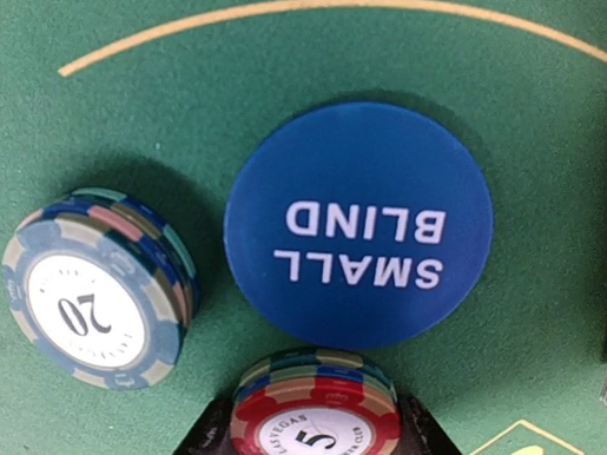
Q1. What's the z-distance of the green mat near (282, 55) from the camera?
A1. approximately 6.0 centimeters

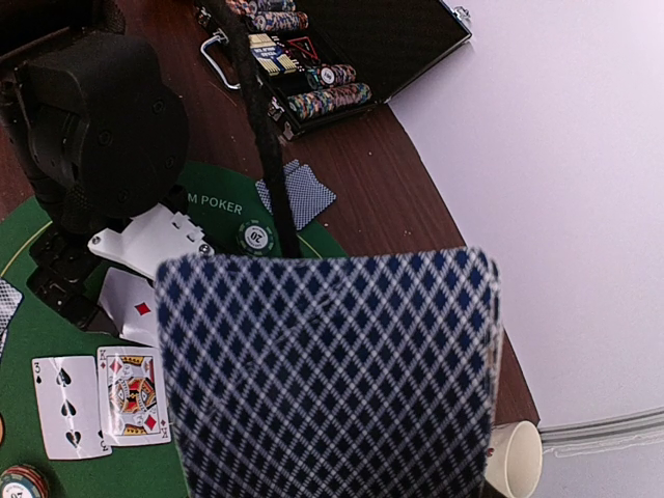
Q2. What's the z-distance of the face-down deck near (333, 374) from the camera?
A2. approximately 5.1 centimeters

